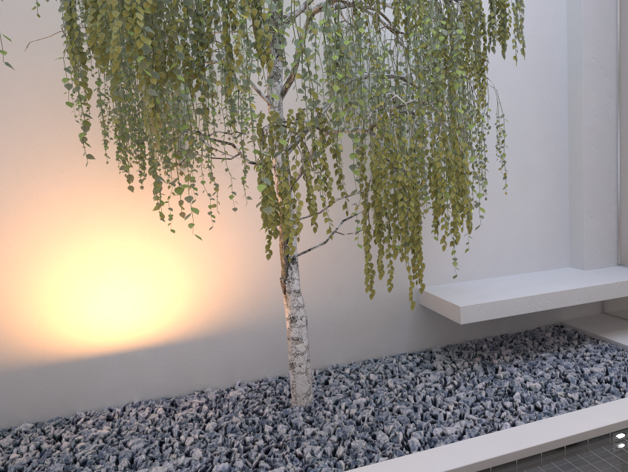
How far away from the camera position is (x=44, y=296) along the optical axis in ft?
12.0

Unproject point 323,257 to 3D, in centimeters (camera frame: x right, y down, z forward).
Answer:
(6, 13, 388)

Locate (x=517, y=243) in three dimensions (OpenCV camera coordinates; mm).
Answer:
(1348, 44, 4113)

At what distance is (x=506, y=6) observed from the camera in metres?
2.77

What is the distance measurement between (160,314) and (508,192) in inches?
86.1

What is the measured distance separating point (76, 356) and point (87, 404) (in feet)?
0.87

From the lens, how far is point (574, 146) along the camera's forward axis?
13.3ft

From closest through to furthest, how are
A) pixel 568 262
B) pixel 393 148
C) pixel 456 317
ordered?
1. pixel 393 148
2. pixel 456 317
3. pixel 568 262

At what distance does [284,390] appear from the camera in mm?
3620

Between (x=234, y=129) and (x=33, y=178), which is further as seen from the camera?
(x=33, y=178)

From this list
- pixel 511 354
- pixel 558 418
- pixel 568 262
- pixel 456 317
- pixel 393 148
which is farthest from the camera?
pixel 568 262

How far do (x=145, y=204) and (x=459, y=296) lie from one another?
1.75m

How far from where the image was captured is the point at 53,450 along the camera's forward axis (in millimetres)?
3223

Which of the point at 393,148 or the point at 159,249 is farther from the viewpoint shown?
the point at 159,249

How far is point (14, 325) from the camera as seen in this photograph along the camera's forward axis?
3.64 meters

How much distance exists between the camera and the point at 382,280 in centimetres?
396

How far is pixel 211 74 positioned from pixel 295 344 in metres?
1.41

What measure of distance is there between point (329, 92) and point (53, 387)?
2182mm

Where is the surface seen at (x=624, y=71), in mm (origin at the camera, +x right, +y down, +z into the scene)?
(2012, -1129, 3878)

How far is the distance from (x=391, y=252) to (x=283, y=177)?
5.65ft

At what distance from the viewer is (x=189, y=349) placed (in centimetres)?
379

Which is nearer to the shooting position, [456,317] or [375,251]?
[456,317]

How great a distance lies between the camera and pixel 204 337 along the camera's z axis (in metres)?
3.80
